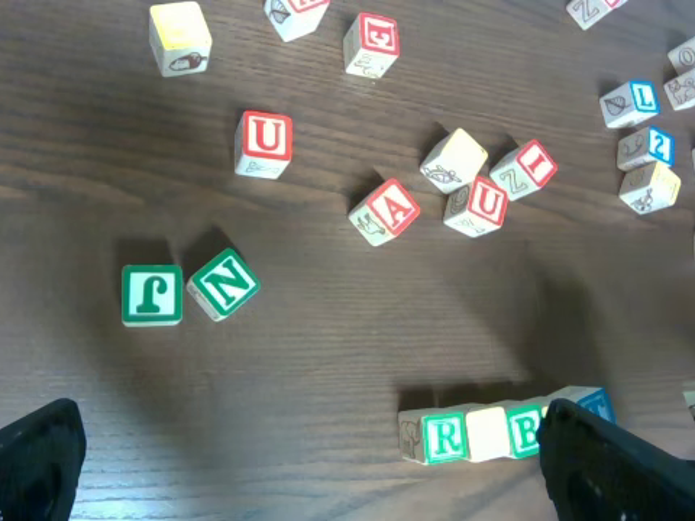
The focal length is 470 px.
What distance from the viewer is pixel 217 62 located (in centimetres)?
31.4

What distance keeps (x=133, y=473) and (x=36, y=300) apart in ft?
0.36

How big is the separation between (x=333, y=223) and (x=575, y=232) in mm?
222

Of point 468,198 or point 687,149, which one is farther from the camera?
point 687,149

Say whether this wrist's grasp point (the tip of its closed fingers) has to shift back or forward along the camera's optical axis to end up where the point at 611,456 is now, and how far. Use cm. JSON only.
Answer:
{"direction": "back", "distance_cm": 1.9}

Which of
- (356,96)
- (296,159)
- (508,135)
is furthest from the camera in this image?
(508,135)

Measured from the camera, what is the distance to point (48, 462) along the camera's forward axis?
8.0 cm

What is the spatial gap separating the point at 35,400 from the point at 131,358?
0.05 meters

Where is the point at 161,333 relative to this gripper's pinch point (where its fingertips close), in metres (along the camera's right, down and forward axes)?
(-0.099, 0.009, 0.171)

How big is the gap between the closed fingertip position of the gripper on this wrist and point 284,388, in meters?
0.20

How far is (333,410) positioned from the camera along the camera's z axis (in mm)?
299

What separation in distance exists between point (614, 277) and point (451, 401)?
19.9 cm

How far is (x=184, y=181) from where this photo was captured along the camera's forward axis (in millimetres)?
289

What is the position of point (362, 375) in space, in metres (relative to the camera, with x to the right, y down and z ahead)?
(0.009, 0.076, 0.311)

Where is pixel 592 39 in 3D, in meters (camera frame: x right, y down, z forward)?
(0.238, -0.216, 0.478)

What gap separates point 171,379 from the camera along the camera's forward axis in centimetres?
26.3

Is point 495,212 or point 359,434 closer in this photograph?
point 359,434

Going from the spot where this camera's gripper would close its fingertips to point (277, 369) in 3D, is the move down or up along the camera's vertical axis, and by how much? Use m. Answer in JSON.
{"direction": "down", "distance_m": 0.034}

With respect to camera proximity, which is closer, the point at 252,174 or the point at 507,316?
the point at 252,174

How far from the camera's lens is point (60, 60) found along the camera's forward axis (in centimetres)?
27.2

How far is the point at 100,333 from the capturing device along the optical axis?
0.25 m

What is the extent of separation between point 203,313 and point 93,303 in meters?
0.06

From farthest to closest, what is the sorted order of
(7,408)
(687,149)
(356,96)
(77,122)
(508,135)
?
(687,149) > (508,135) > (356,96) > (77,122) > (7,408)

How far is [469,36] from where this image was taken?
41.3 centimetres

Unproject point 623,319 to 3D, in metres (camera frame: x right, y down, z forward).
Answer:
(0.232, 0.050, 0.417)

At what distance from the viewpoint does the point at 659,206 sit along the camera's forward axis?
433 millimetres

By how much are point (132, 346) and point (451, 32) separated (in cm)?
35.2
